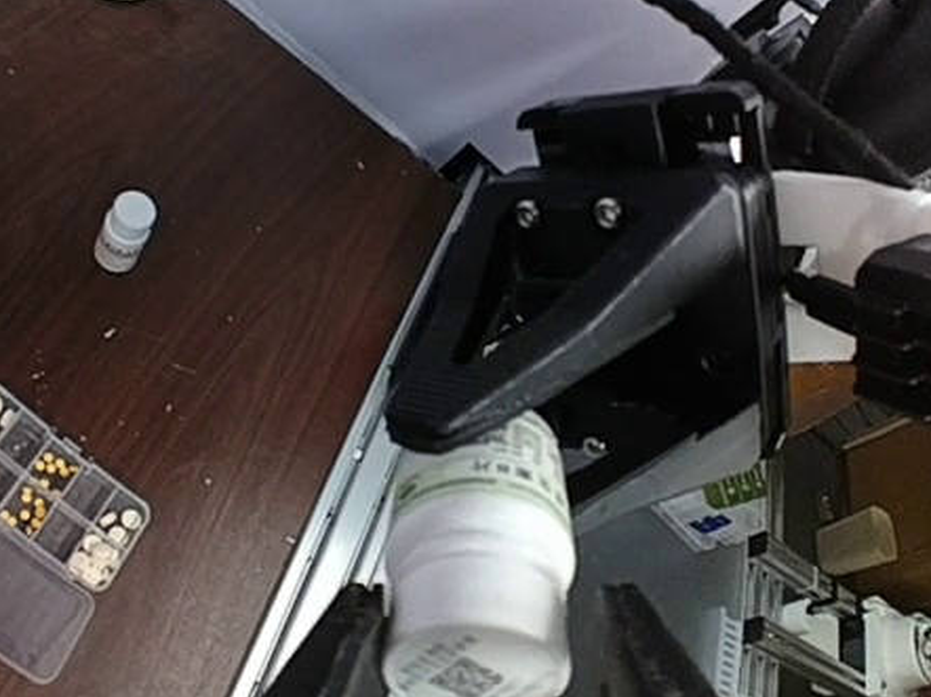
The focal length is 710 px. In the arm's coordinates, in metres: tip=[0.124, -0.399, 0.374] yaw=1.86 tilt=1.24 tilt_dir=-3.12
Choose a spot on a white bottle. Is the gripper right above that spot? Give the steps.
White bottle: at (481, 561)
Where the gripper would land: (492, 617)
Offset right in the image ≈ -0.008 m
Offset up in the image ≈ 0.005 m
Image right, in the arm's axes = (cos(yaw), sin(yaw)) = (cos(1.86), sin(1.86)) = (-0.285, 0.958)
Image up, in the arm's axes = (-sin(yaw), cos(yaw)) = (-0.958, -0.285)
Move = offset right · image right + offset up · image up = -0.008 · (-0.285, 0.958) + 0.005 · (-0.958, -0.285) = (-0.003, -0.009) m
New position = tip + move = (0.124, -0.399) + (-0.003, -0.009) = (0.121, -0.408) m
Distance to move = √((-0.003)² + (-0.009)²) = 0.009 m
Lined up (within 0.02 m)? 0.009 < 0.02, so yes
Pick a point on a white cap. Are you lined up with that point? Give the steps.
White cap: at (131, 217)
Where the gripper would land: (492, 617)
Offset right in the image ≈ -0.067 m
Offset up in the image ≈ 0.270 m
Image right, in the arm's axes = (cos(yaw), sin(yaw)) = (cos(1.86), sin(1.86)) = (-0.285, 0.958)
Image up, in the arm's axes = (-sin(yaw), cos(yaw)) = (-0.958, -0.285)
Move = offset right · image right + offset up · image up = -0.067 · (-0.285, 0.958) + 0.270 · (-0.958, -0.285) = (-0.240, -0.141) m
New position = tip + move = (0.124, -0.399) + (-0.240, -0.141) = (-0.116, -0.540) m
Distance to move = √((-0.240)² + (-0.141)²) = 0.278 m
Lined up (within 0.02 m)? 0.278 ≥ 0.02, so no
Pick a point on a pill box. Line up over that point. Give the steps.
Pill box: at (5, 533)
Where the gripper would land: (492, 617)
Offset right in the image ≈ -0.074 m
Offset up in the image ≈ 0.064 m
Image right, in the arm's axes = (cos(yaw), sin(yaw)) = (cos(1.86), sin(1.86)) = (-0.285, 0.958)
Image up, in the arm's axes = (-sin(yaw), cos(yaw)) = (-0.958, -0.285)
Move = offset right · image right + offset up · image up = -0.074 · (-0.285, 0.958) + 0.064 · (-0.958, -0.285) = (-0.040, -0.089) m
New position = tip + move = (0.124, -0.399) + (-0.040, -0.089) = (0.084, -0.488) m
Distance to move = √((-0.040)² + (-0.089)²) = 0.098 m
Lined up to begin with (within 0.02 m)? 0.098 ≥ 0.02, so no
